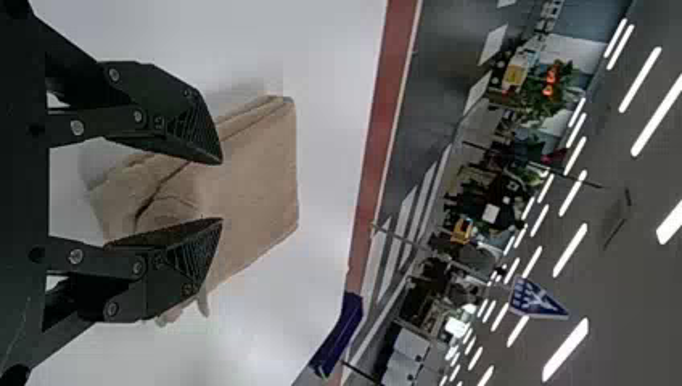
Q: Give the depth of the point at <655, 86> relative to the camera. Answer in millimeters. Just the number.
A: 5678
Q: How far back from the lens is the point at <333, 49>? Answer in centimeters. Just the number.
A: 45.2
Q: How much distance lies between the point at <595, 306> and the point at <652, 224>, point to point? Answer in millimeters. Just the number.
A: 1240
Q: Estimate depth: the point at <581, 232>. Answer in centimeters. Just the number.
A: 589.5
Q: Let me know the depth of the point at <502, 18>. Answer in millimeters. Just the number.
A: 6162
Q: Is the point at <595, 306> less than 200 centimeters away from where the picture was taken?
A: No
